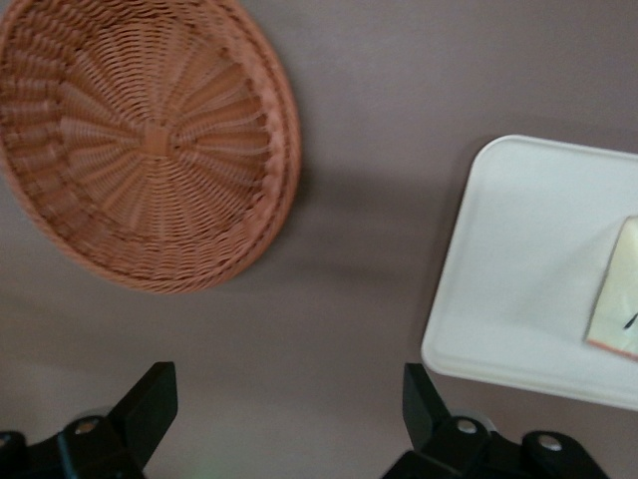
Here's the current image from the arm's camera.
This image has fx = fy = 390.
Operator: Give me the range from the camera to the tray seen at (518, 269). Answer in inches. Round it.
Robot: The distance from the camera to the tray seen at (518, 269) is 16 inches.
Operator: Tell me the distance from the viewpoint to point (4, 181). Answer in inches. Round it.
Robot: The distance between the camera and point (4, 181) comes out to 17 inches.
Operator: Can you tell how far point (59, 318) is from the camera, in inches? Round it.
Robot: From the viewpoint of this photo, point (59, 318) is 19 inches away.
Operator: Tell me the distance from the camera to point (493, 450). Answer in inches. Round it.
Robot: Relative to the camera, point (493, 450) sits at a depth of 4 inches.
